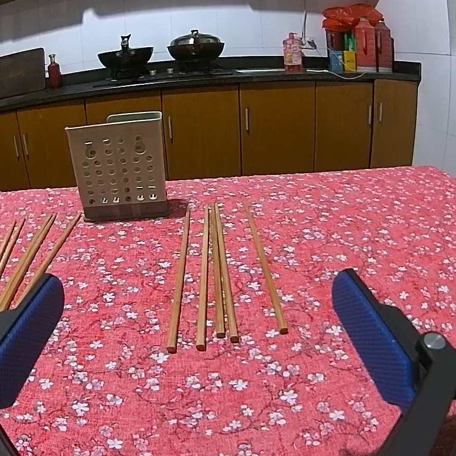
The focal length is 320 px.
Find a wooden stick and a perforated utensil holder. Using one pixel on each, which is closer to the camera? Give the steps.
Wooden stick: at (256, 237), depth ~ 39.5 cm
Perforated utensil holder: at (119, 155), depth ~ 43.5 cm
Depths: 39.5 < 43.5
Closer to the camera: wooden stick
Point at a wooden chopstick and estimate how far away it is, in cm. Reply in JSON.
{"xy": [203, 266], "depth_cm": 34.3}
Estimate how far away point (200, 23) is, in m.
1.941
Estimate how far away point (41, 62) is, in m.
1.875
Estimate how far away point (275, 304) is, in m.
0.279
